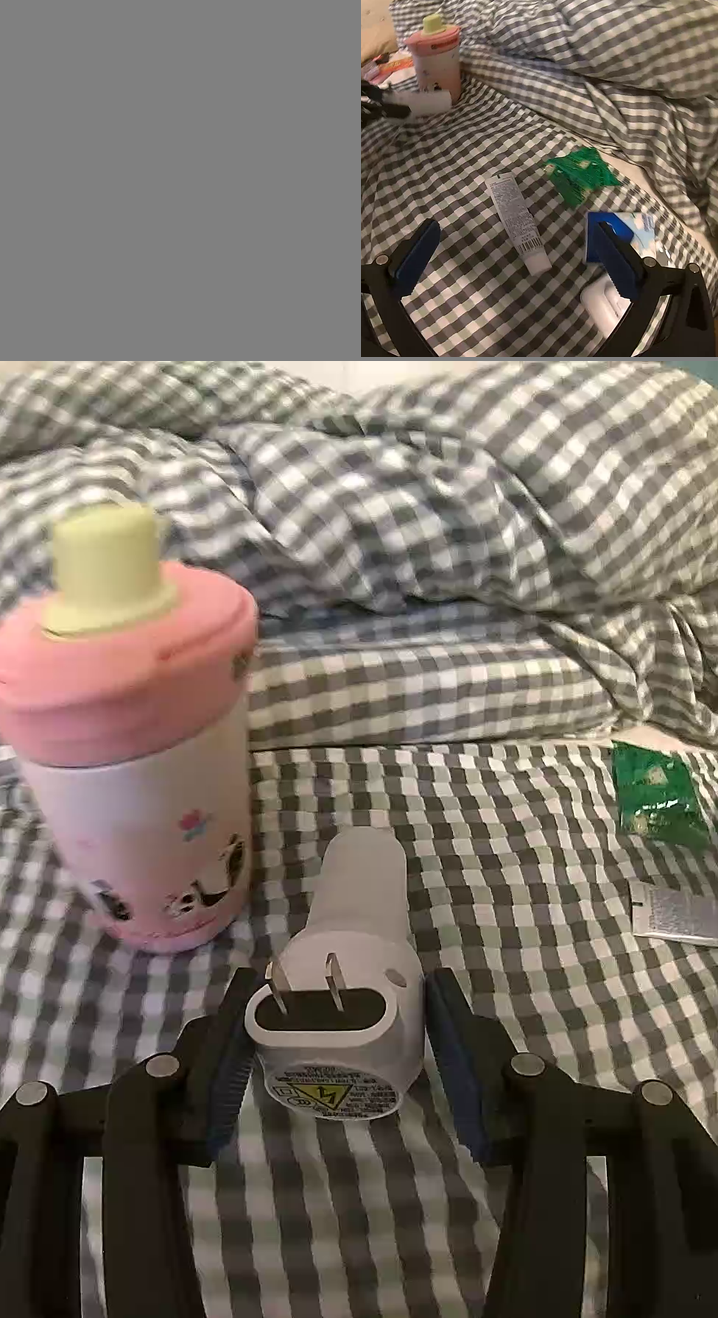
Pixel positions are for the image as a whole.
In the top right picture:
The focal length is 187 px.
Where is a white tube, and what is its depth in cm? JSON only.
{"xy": [514, 210], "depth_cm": 18.0}
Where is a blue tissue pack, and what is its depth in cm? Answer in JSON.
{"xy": [634, 230], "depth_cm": 14.1}
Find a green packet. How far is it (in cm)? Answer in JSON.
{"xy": [580, 173], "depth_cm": 19.9}
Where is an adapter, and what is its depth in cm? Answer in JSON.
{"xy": [429, 103], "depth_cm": 21.8}
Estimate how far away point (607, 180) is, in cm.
19.4
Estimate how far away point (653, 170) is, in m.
0.197
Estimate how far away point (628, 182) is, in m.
0.207
